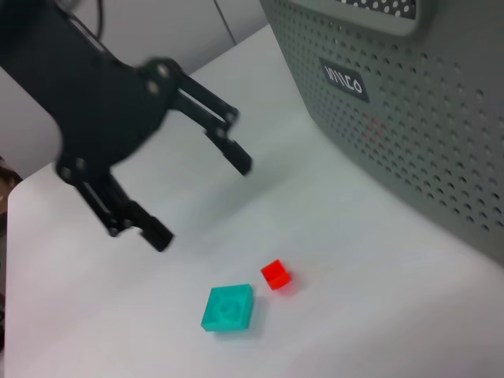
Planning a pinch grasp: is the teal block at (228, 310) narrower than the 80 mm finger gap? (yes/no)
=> yes
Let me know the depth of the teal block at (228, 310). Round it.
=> approximately 0.33 m
